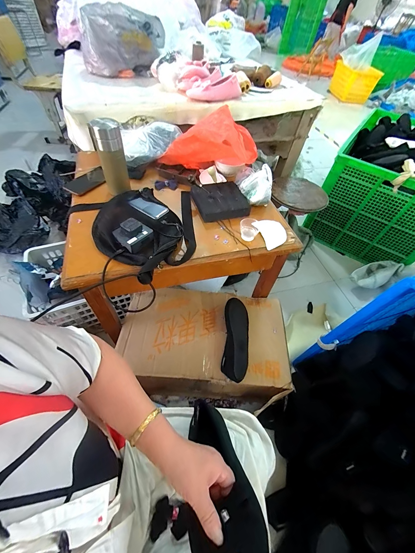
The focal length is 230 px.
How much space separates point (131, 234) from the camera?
0.559 m

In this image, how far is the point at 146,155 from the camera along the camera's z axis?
29.76 inches

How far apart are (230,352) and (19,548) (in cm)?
58.8

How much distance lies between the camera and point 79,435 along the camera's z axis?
228mm

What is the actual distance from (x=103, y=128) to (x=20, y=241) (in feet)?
3.120

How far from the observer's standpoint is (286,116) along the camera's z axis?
1007 mm

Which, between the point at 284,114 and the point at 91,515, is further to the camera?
the point at 284,114

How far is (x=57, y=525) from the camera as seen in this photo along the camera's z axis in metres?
0.179

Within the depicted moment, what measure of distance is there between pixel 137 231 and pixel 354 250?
4.531ft

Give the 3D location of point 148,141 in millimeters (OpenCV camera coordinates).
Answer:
(-203, -462, 773)

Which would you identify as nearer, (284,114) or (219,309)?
(219,309)

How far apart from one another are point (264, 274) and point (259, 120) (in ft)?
2.348

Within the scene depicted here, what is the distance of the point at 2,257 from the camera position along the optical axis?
3.891 feet

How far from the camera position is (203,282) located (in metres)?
1.150

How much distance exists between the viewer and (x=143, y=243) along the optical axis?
0.566 m

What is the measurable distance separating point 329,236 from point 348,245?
0.403 feet

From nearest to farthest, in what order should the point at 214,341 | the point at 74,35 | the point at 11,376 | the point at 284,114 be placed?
1. the point at 11,376
2. the point at 214,341
3. the point at 284,114
4. the point at 74,35

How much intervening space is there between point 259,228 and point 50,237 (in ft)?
3.939

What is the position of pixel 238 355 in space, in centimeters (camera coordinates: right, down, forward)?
(9.3, 24.0, 69.1)

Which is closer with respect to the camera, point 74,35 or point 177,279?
point 177,279

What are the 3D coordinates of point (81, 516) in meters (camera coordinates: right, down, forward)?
(-0.114, 0.218, 0.205)

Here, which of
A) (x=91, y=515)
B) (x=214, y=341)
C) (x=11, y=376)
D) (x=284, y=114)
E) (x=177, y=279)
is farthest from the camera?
(x=284, y=114)

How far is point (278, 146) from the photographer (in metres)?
1.200
